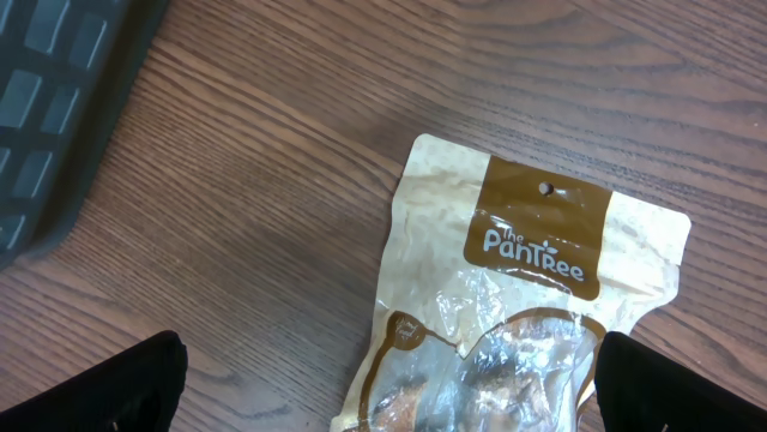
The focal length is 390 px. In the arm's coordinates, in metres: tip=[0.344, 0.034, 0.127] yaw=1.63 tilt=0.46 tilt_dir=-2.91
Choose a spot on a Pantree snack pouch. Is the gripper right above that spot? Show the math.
Pantree snack pouch: at (531, 262)
Where the gripper would land: (401, 277)
Error right in the image ≈ 0.066 m
Error up in the image ≈ 0.011 m
Image right, in the arm's axes = (cos(yaw), sin(yaw)) = (cos(1.63), sin(1.63)) = (-0.059, 0.998)
Image up, in the arm's axes = (-sin(yaw), cos(yaw)) = (-0.998, -0.059)
Move = error right × image right + error up × image up = 0.066 × (-0.059, 0.998) + 0.011 × (-0.998, -0.059) = (-0.015, 0.065) m
Target = tip + move = (0.344, 0.034) + (-0.015, 0.065) = (0.329, 0.099) m
Distance to move = √((-0.015)² + 0.065²) = 0.067 m
Lined up (within 0.02 m)? 0.067 ≥ 0.02, so no
